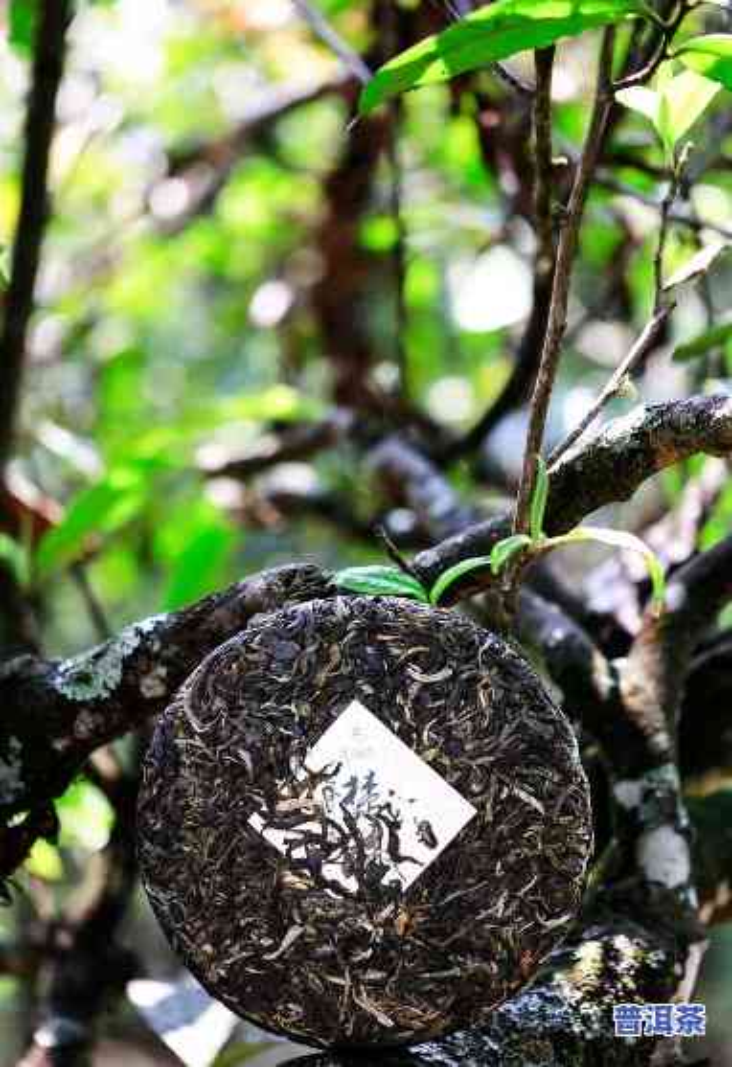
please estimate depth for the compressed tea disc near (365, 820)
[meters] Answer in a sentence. The estimated depth of the compressed tea disc near (365, 820) from the camera is 0.991 m.
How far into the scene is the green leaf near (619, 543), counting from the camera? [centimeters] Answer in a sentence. The distance between the lens and the green leaf near (619, 543) is 102.1 cm.
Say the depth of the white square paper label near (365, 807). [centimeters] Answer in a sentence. From the viewpoint of this photo, the white square paper label near (365, 807) is 99.2 cm away.
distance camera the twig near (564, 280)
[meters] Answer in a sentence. Relative to the camera, the twig near (564, 280) sits at a depth of 0.991 m.
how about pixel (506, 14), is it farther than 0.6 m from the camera Yes.
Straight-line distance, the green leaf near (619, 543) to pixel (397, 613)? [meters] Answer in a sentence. The green leaf near (619, 543) and pixel (397, 613) sit about 0.106 m from each other.
